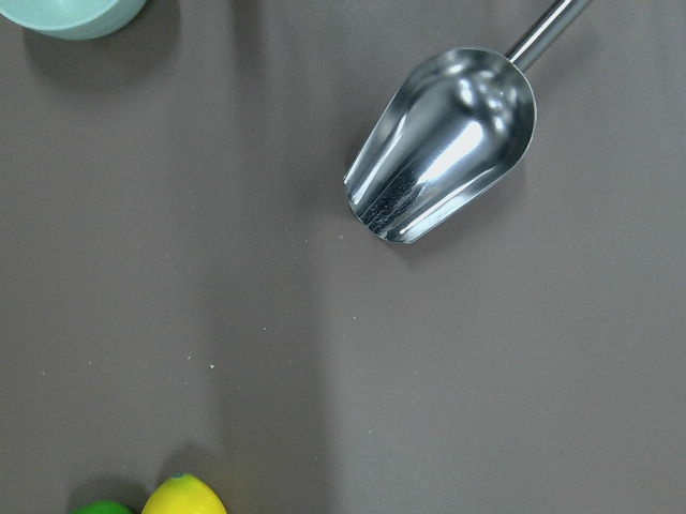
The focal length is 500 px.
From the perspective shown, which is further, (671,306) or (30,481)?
(30,481)

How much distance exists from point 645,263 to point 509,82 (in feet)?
0.541

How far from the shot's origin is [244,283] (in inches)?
15.18

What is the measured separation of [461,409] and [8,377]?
14.25 inches

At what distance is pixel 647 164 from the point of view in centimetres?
36.1

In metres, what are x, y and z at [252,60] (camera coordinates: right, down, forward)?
(-0.073, -0.154, 0.391)

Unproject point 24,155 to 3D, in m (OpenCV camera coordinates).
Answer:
(-0.263, -0.082, 0.405)

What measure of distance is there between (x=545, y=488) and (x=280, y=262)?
257 mm

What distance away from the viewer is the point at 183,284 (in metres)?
0.390

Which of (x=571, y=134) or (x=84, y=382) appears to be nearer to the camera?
(x=571, y=134)

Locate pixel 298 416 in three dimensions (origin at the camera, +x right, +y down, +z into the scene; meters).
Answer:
(-0.035, 0.123, 0.379)

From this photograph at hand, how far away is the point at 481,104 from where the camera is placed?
0.348 meters

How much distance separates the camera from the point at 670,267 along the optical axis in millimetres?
358

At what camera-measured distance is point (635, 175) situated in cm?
36.2

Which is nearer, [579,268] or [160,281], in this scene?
[579,268]

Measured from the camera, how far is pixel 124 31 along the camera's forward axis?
0.401 m

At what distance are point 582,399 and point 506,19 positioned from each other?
28.9cm

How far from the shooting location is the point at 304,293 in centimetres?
38.1

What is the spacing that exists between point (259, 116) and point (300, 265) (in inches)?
4.78

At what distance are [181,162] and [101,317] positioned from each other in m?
0.140

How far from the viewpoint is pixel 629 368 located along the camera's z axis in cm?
35.8
